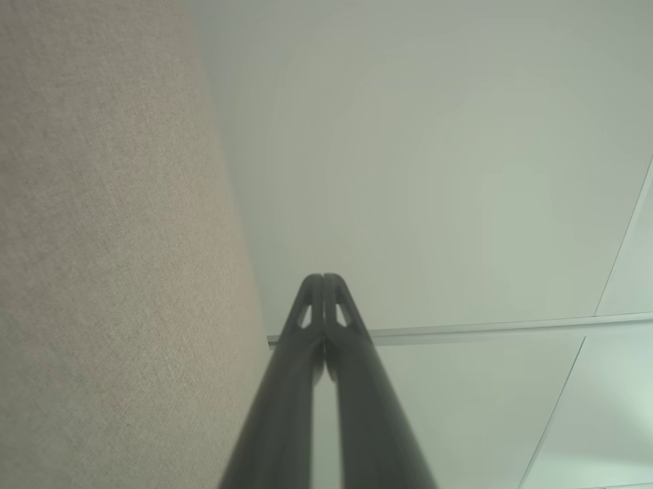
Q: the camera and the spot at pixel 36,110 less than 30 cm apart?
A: Yes
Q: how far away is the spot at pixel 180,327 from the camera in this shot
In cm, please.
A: 25.0 cm
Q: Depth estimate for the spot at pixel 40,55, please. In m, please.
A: 0.146 m
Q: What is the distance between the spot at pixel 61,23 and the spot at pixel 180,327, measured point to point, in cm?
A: 19.3 cm
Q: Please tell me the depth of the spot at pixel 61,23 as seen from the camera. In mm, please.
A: 158 mm
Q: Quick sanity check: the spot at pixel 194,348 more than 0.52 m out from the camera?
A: No
